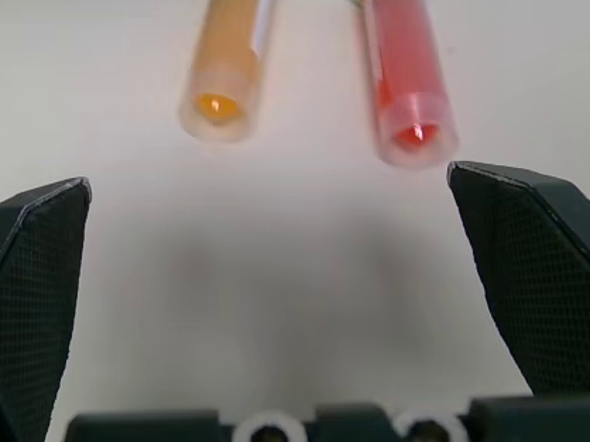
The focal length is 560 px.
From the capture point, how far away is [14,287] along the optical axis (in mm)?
68

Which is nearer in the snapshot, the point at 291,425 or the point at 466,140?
the point at 291,425

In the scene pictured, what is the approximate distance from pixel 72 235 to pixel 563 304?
0.242 ft

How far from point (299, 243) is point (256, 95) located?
7.1 centimetres

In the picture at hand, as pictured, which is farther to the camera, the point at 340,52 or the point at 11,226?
the point at 340,52

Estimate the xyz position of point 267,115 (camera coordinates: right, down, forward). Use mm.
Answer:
(-11, -42, 220)

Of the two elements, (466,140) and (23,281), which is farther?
(466,140)

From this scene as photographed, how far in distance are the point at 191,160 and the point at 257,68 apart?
0.153 ft

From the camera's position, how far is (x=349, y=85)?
237mm

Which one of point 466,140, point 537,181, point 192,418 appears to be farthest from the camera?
point 466,140

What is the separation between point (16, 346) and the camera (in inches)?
2.65

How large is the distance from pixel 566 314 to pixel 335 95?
0.561 feet

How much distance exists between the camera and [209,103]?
20.9cm

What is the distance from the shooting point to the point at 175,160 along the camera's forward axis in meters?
0.200

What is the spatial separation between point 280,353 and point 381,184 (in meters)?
0.080

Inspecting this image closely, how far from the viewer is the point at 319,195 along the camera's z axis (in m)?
0.200

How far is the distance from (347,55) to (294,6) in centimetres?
4.0

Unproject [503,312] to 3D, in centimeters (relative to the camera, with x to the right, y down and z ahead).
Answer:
(3.2, 1.4, 9.2)

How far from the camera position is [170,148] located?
0.664ft

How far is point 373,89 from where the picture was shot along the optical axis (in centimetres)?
23.8

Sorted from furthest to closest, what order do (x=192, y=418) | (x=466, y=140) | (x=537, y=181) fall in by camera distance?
(x=466, y=140) → (x=537, y=181) → (x=192, y=418)

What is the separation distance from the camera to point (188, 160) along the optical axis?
201mm

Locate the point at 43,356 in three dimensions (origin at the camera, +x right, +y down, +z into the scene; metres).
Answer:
(-0.035, 0.019, 0.075)
